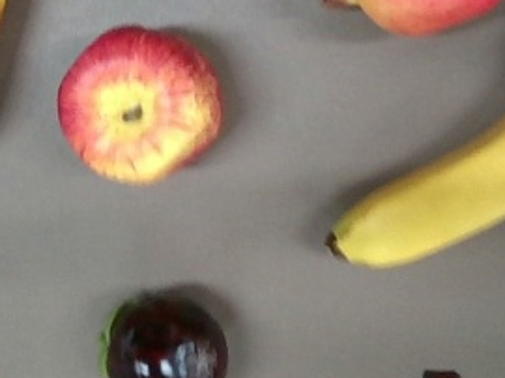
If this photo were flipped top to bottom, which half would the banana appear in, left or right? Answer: right
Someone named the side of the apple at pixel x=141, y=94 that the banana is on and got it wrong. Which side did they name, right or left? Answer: left
